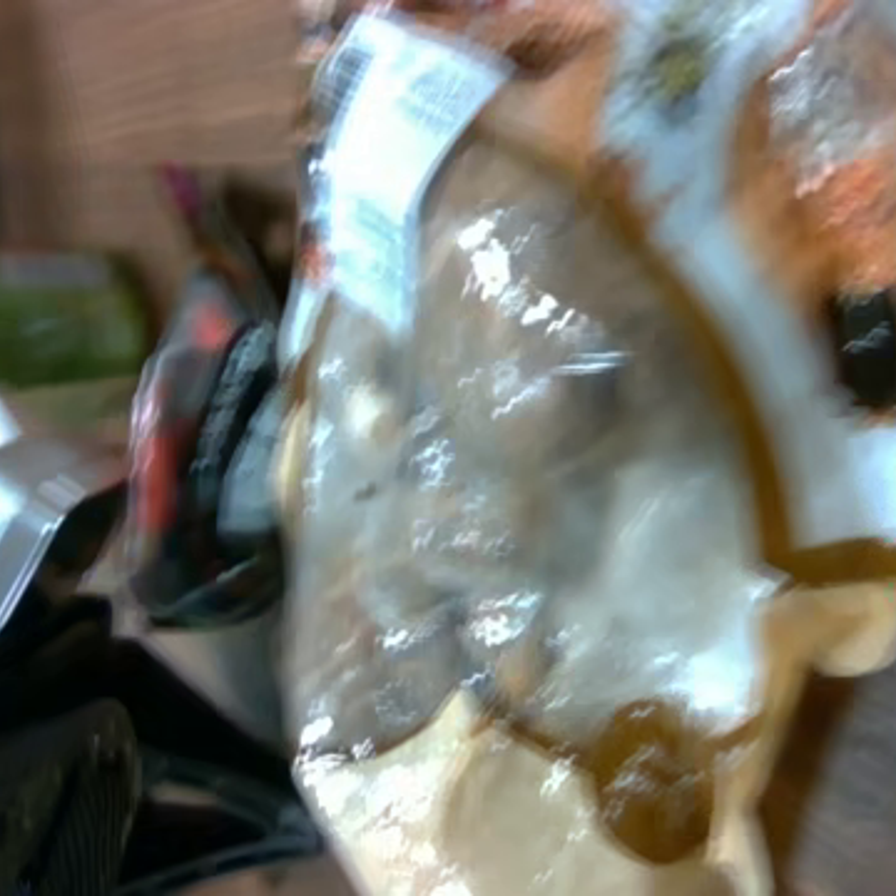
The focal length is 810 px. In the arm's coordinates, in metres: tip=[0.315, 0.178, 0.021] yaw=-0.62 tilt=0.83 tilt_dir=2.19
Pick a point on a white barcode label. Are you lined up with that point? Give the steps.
White barcode label: at (411, 95)
Going straight down, the gripper lands at: (707, 648)
Error right in the image ≈ -0.034 m
Error up in the image ≈ 0.077 m
Image right, in the arm's axes = (cos(yaw), sin(yaw)) = (cos(-0.62), sin(-0.62)) = (0.814, -0.581)
Image up, in the arm's axes = (-sin(yaw), cos(yaw)) = (0.581, 0.814)
Move = error right × image right + error up × image up = -0.034 × (0.814, -0.581) + 0.077 × (0.581, 0.814) = (0.017, 0.082) m
Target = tip + move = (0.315, 0.178) + (0.017, 0.082) = (0.332, 0.260) m
Distance to move = √(0.017² + 0.082²) = 0.084 m
Lined up (within 0.02 m)? 0.084 ≥ 0.02, so no
